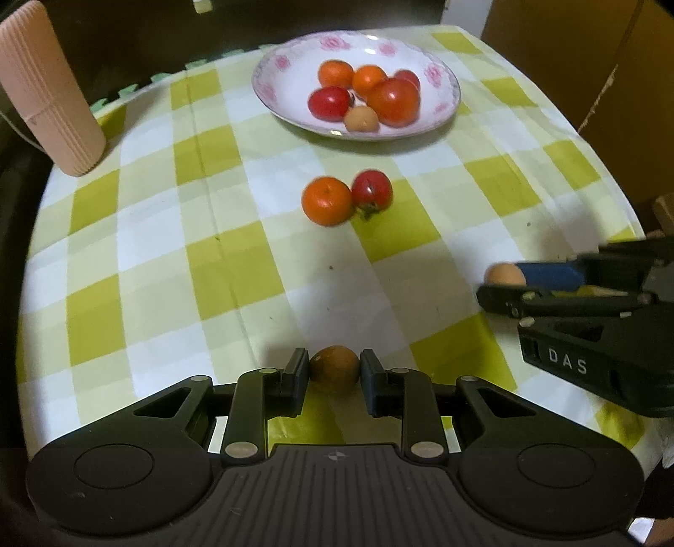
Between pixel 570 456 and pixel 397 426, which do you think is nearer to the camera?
pixel 570 456

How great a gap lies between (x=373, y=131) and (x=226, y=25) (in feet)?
0.774

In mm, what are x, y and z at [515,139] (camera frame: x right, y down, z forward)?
(173, -140, 244)

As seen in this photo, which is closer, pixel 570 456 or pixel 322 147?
pixel 570 456

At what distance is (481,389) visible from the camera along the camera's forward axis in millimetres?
86

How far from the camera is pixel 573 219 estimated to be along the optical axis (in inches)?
8.47

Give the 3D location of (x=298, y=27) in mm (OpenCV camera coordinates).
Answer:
(-45, -308, 282)

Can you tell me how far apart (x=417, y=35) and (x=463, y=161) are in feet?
0.758

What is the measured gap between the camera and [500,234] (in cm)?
20.7

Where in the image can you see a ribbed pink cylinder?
(46, 91)

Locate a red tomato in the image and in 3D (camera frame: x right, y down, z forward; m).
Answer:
[372, 190], at (0.023, -0.059, 0.191)

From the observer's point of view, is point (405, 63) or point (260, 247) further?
point (405, 63)

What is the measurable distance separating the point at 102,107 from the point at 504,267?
442 mm

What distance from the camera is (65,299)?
17.1 centimetres

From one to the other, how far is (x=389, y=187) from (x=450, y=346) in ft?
0.355

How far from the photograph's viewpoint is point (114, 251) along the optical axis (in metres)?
0.189

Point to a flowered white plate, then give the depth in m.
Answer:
[270,91], 0.227 m

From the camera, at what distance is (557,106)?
1.793ft

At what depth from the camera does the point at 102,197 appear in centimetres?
20.6

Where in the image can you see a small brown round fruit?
(335, 368)

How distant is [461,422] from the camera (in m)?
0.084
